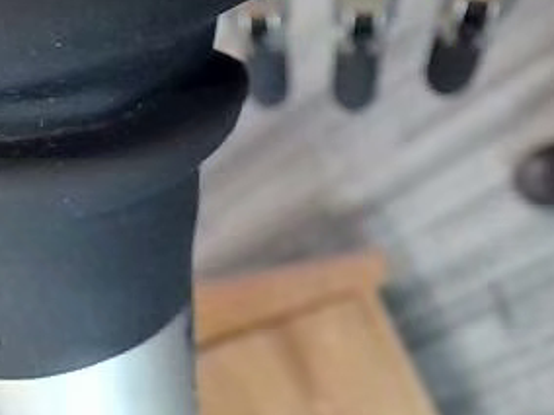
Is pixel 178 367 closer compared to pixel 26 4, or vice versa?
pixel 26 4

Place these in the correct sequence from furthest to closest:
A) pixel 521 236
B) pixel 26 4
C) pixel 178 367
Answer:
pixel 521 236
pixel 178 367
pixel 26 4

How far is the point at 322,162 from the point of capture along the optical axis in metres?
0.682

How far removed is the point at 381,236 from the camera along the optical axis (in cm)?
64.7

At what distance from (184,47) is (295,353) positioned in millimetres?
356

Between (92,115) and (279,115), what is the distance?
666 millimetres

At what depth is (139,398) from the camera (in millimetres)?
76

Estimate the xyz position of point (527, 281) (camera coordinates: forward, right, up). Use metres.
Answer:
(0.564, 0.250, -0.074)

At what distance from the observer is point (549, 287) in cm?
55.4

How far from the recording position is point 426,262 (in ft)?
2.033

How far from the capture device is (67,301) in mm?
64

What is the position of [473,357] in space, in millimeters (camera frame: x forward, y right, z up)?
(598, 205, -157)

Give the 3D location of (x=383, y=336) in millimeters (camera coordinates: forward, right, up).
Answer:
(466, 85, -103)

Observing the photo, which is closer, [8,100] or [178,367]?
[8,100]

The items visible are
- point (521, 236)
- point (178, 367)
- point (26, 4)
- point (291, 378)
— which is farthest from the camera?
point (521, 236)

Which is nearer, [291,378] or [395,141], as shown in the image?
[291,378]

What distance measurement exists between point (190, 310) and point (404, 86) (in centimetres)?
58.4

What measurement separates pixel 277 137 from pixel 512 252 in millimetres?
303

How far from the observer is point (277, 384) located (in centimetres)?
36.6

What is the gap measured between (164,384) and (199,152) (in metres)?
0.034

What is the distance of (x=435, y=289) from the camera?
2.020 ft

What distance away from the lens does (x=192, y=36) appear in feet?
0.169

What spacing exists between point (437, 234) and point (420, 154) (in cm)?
8.8
